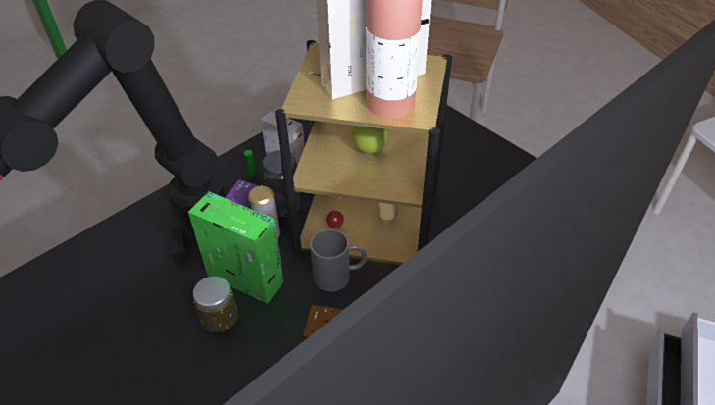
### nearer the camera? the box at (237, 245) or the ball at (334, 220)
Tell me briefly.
That would be the box.

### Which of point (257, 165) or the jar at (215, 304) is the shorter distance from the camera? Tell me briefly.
The jar at (215, 304) sits closer.

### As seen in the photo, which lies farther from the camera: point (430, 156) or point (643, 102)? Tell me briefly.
Looks like point (430, 156).

